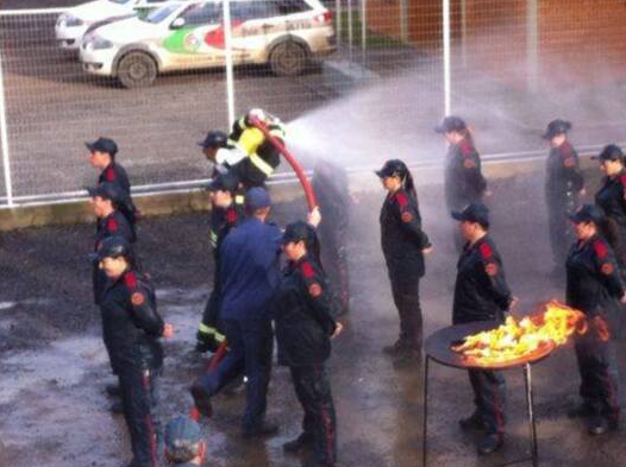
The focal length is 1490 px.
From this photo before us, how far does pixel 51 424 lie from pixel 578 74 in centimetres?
1258

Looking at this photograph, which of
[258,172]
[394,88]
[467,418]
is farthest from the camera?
[394,88]

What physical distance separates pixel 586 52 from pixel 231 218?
35.5ft

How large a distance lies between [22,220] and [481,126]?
634 centimetres

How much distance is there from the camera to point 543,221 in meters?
16.4

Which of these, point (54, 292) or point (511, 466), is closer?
point (511, 466)

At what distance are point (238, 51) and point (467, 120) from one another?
184 inches

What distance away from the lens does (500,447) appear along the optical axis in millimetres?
10190

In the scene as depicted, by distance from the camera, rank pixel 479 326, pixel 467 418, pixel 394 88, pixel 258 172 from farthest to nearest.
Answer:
pixel 394 88
pixel 258 172
pixel 467 418
pixel 479 326

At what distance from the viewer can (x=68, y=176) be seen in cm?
1863

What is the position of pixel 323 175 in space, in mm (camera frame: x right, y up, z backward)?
(92, 521, -13302)

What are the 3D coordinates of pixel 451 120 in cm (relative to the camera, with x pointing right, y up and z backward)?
(125, 102, -1339)

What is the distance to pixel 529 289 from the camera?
1381cm

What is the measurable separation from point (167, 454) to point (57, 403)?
203 inches

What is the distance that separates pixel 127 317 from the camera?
928 centimetres

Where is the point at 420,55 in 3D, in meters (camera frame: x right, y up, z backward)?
(1.59, 2.64, -21.93)

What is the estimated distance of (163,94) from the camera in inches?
921

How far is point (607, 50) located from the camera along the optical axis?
21.1 meters

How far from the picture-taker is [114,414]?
11.3m

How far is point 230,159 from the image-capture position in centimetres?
1285

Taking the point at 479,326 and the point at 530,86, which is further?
the point at 530,86

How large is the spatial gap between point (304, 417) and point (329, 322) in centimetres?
114
